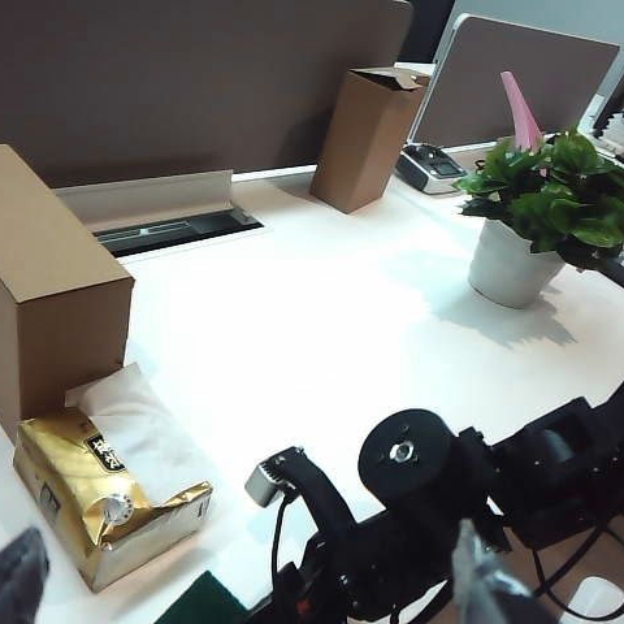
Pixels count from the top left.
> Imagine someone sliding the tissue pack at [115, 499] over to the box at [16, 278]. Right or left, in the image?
left
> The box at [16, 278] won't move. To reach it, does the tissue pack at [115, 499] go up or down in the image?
up
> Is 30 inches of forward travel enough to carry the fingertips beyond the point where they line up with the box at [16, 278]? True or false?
true
